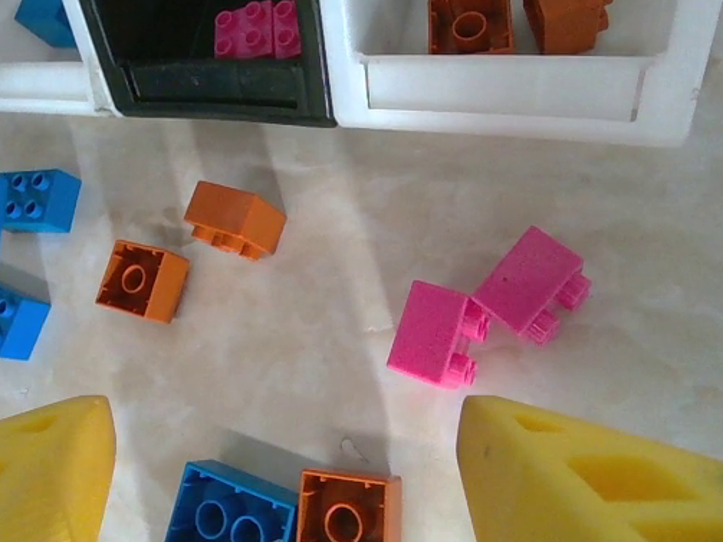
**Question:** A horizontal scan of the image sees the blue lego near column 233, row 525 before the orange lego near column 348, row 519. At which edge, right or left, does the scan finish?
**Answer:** right

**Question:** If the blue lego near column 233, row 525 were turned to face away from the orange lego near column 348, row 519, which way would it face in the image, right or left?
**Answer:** left

